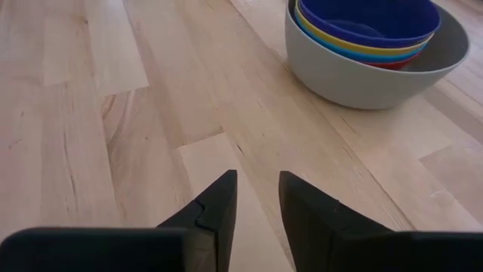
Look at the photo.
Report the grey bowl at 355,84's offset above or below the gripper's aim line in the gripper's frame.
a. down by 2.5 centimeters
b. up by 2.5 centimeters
b
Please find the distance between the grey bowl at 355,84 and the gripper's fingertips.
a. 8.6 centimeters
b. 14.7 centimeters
b
